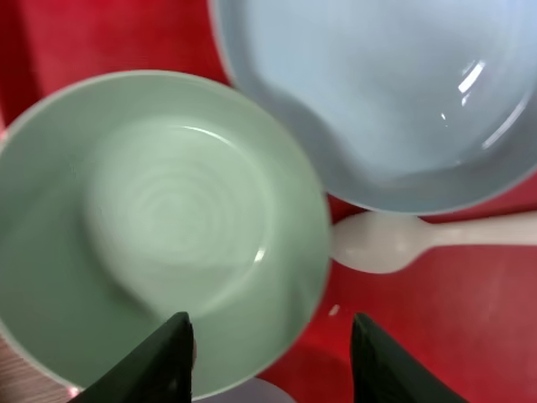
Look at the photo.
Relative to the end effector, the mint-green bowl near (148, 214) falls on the left.
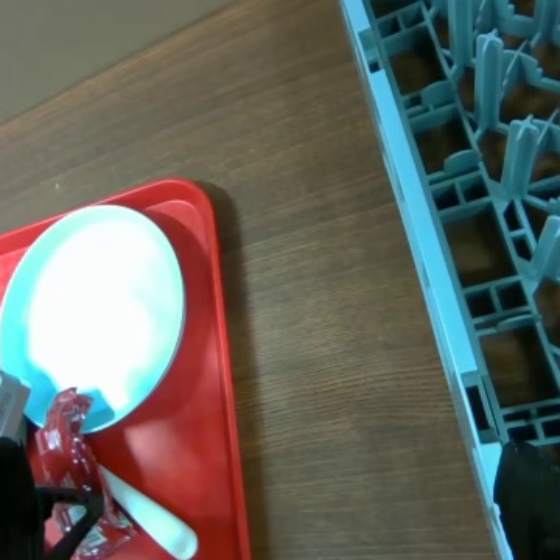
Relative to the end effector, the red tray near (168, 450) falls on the left.
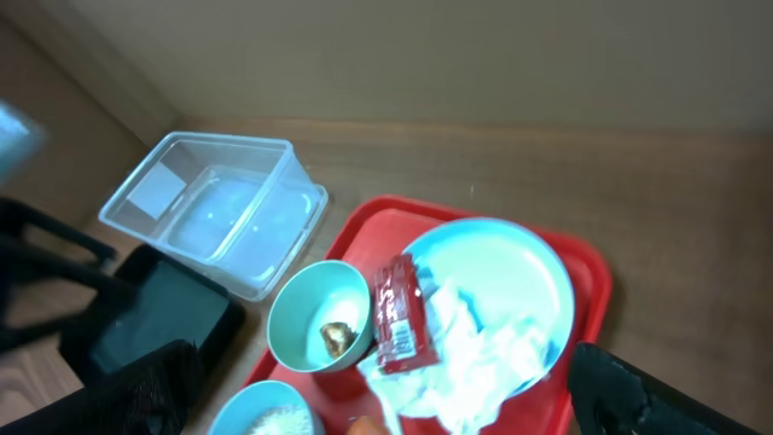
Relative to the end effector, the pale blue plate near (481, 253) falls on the right.
